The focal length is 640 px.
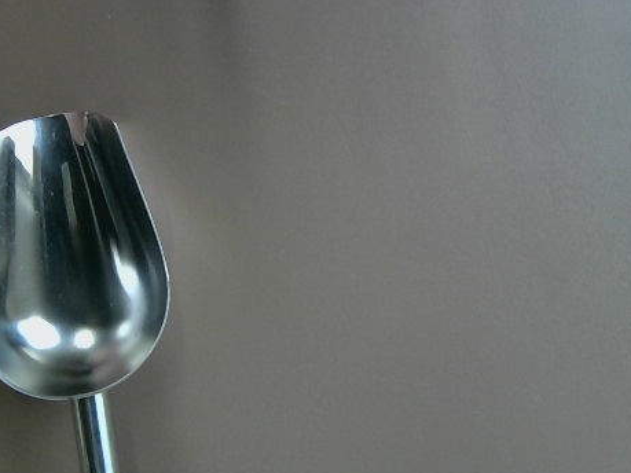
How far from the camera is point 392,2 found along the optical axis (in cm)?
35.5

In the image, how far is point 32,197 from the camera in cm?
32.2

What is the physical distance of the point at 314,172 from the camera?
0.357 m

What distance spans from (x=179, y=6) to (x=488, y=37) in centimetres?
17.6

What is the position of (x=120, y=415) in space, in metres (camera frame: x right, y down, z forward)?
(-0.108, 0.099, 0.355)

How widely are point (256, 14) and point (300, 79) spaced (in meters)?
0.043

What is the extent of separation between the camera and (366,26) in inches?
13.95

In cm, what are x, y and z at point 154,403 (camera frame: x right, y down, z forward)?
(-9.0, 9.3, 35.6)

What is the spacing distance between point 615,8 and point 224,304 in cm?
28.3

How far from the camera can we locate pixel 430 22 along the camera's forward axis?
35.8 centimetres

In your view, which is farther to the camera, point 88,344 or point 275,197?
point 275,197

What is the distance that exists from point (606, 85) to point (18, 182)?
0.332 m

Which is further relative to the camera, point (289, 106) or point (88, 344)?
point (289, 106)

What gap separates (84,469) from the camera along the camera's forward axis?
312 millimetres

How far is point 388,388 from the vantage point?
370mm

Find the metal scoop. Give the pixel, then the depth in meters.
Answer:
(68, 261), 0.321 meters

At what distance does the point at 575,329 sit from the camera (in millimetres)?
380

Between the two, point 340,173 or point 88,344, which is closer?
point 88,344
